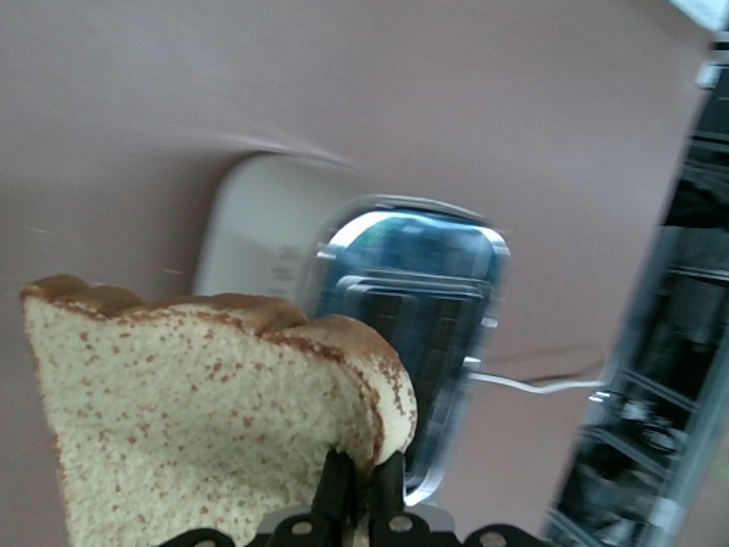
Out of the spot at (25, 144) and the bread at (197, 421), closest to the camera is the bread at (197, 421).
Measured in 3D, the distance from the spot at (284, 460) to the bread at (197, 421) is 3.0 cm.
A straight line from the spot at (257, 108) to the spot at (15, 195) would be 17.3 cm long.
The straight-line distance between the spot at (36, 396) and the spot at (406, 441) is 36.2 cm.
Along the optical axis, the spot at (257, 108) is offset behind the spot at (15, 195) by 6.3 cm.
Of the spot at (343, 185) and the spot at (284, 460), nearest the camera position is the spot at (284, 460).
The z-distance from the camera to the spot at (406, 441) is 15.5 cm.
